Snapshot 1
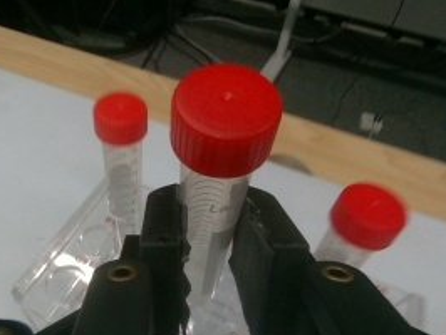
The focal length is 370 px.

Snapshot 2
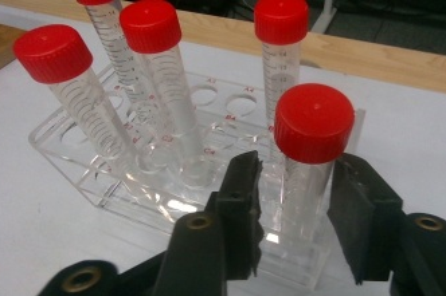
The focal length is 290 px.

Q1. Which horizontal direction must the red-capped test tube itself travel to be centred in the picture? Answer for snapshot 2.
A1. left

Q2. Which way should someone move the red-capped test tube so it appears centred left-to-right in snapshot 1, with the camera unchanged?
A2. right

